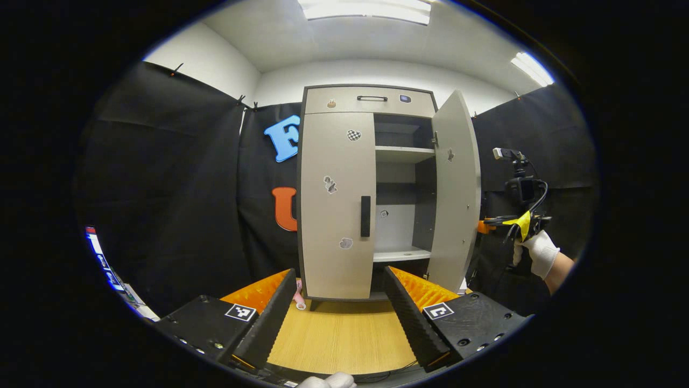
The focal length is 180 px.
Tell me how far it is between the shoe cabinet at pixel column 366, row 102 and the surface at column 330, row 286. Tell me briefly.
Approximately 794mm.
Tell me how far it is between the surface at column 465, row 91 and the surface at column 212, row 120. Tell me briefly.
Approximately 2284mm.
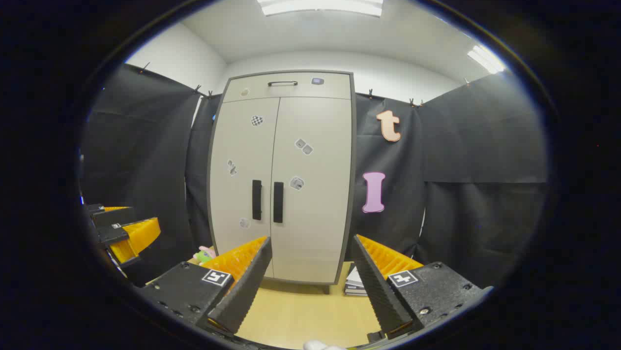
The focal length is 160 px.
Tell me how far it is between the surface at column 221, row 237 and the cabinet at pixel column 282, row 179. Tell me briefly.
Approximately 377mm.
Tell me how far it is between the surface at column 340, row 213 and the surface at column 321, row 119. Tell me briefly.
Approximately 355mm.
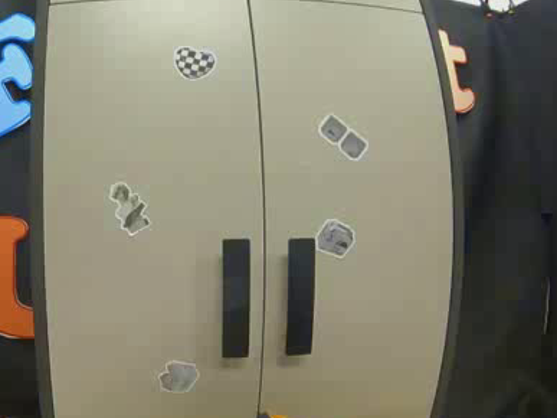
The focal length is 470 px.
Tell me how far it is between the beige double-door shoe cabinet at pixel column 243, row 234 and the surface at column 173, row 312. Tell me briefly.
Approximately 125mm.
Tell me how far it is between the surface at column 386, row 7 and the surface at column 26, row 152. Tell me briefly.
Approximately 807mm.
